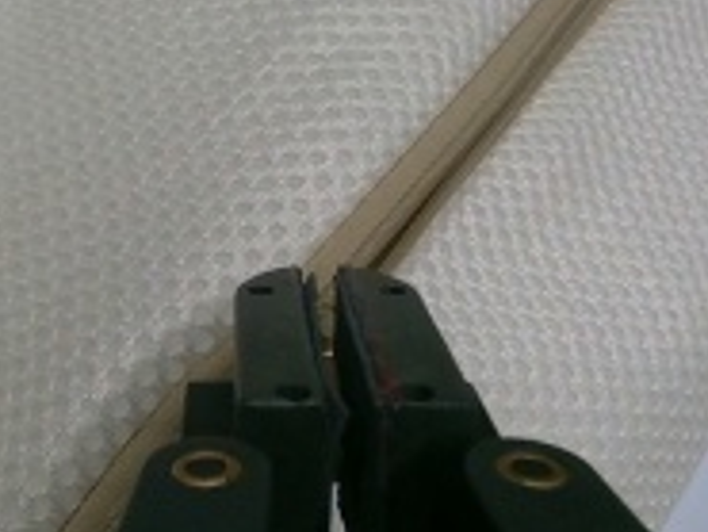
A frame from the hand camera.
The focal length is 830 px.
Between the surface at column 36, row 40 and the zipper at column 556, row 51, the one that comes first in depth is the surface at column 36, row 40.
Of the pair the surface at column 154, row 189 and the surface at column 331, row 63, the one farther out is the surface at column 331, row 63.
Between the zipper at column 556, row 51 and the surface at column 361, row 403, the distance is 12 centimetres.
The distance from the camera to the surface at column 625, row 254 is 16 centimetres.
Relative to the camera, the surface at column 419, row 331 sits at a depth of 9 centimetres.
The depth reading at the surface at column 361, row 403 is 8 centimetres.
